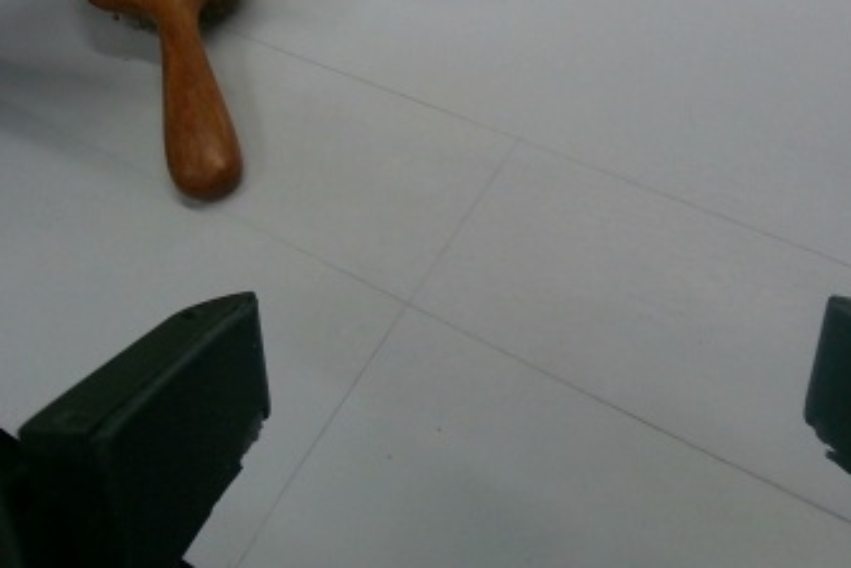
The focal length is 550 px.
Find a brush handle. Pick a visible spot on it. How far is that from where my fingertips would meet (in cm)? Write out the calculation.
Where the fingertips would meet: pixel (526, 315), depth: about 11.2 cm
Brush handle: pixel (198, 125), depth: about 23.1 cm
Forward = object depth - fingertip depth = 23.1 - 11.2 = 11.9 cm
Right of the fingertips: about -12.9 cm
Down from the fingertips: about -7.3 cm
Distance = sqrt(forward^2 + right^2 + down^2) = sqrt(11.9^2 + (-12.9)^2 + (-7.3)^2) = 19.0 cm
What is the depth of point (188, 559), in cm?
17.1
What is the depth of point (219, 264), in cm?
22.1
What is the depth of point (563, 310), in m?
0.21
